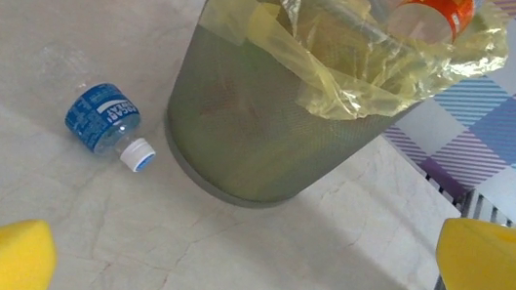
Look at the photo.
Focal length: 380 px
Relative to the blue-labelled bottle, is the gripper on the right or the left in this photo?
right
I'm trying to figure out the layout here. Is the orange label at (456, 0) on the left or the right of the blue-labelled bottle in the photo?
right
In the image, should the blue-labelled bottle move up or down to reach the orange label?
up
Does a forward move of 40 centimeters take the gripper's fingertips past the blue-labelled bottle?
yes
